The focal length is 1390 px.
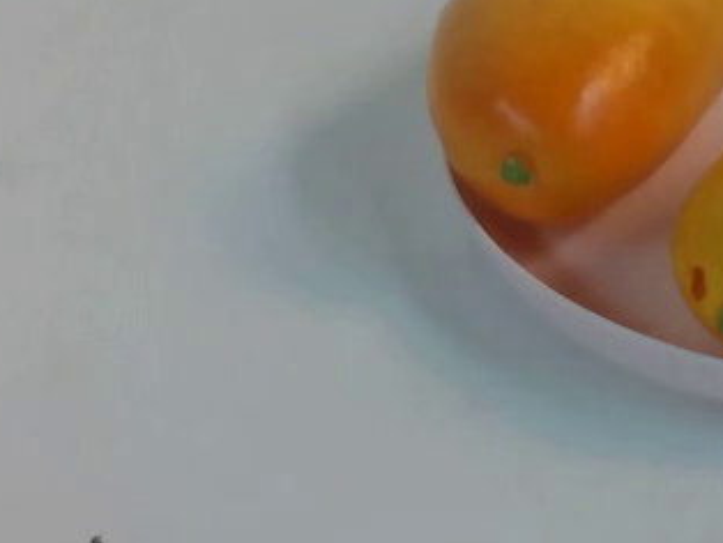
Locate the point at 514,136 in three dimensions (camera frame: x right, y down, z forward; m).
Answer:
(0.033, -0.029, 0.302)

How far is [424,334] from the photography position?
1.050 feet

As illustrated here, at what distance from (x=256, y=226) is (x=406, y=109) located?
63 mm

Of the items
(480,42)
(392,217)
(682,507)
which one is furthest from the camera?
(392,217)

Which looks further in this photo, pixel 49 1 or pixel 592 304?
pixel 49 1

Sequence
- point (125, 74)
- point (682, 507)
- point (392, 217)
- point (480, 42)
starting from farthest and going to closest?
point (125, 74)
point (392, 217)
point (480, 42)
point (682, 507)

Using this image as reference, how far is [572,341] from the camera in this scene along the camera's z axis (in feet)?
1.03

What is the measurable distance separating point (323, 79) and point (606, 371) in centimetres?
15.0

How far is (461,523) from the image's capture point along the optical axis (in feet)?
0.90

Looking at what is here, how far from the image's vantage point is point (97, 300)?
34.3 cm

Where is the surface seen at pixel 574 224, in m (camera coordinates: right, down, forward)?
(0.052, -0.012, 0.341)

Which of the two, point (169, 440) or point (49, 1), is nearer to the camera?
point (169, 440)

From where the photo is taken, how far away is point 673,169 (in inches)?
13.95

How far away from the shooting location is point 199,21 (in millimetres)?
448

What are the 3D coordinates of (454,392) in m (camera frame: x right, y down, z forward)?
(0.021, 0.027, 0.304)

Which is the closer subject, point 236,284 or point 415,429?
point 415,429

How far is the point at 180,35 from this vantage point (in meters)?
0.44

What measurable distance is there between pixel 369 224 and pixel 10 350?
3.71 inches

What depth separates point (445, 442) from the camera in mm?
292

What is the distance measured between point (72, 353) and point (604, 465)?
0.421 feet

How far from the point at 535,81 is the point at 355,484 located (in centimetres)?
9.5

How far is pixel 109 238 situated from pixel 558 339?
0.12m

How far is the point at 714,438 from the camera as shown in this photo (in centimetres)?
28.5
